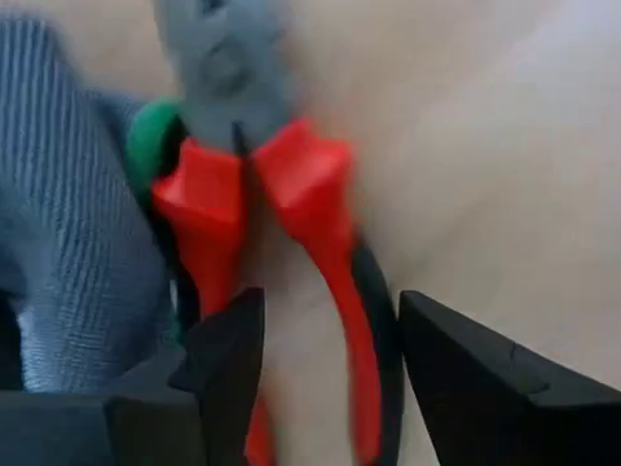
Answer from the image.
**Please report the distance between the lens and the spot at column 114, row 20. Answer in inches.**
3.7 inches

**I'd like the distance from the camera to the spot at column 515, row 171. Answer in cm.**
10.1 centimetres

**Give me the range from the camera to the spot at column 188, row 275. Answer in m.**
0.100 metres

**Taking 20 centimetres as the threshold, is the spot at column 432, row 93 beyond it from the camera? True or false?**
false

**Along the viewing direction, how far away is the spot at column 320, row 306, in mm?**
114 millimetres

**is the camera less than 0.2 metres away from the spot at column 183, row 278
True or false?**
true

